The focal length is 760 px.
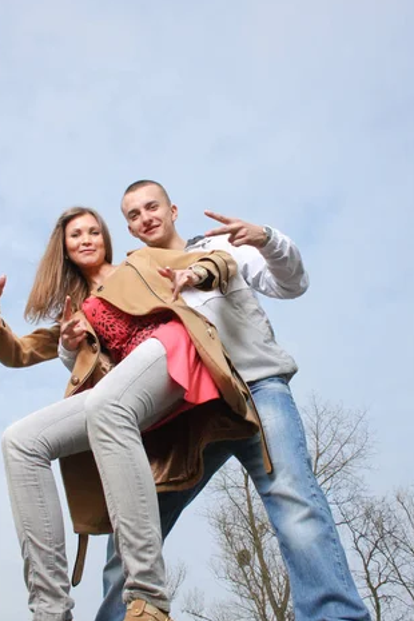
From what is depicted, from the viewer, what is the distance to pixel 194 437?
3.24 m

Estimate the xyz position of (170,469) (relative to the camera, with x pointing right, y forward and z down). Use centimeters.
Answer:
(-16, 325, 68)

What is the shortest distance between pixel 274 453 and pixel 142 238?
4.45 feet

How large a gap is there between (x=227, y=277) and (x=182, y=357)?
607 mm

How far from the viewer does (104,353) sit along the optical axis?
3.44m

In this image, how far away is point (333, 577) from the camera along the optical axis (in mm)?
2857

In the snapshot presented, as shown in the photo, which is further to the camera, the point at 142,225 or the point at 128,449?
the point at 142,225

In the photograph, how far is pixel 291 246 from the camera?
3.46m

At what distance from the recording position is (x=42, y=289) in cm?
377

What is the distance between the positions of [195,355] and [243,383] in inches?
10.6

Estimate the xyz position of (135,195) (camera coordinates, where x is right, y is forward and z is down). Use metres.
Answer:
(-0.37, 3.91, -0.59)

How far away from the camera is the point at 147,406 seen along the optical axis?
293 centimetres

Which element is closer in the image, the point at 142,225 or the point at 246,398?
the point at 246,398

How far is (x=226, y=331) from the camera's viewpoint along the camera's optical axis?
3485 mm

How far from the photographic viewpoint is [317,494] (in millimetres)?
3066

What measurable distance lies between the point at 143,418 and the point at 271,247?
98cm

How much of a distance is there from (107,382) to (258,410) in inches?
29.1

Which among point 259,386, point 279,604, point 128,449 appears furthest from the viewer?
point 279,604

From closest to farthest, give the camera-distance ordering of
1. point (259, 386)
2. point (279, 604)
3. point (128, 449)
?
point (128, 449) → point (259, 386) → point (279, 604)

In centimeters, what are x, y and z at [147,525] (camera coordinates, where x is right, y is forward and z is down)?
(-21, 269, 77)

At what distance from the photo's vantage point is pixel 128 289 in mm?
3379

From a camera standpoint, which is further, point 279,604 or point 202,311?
point 279,604

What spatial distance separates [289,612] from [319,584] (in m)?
13.5
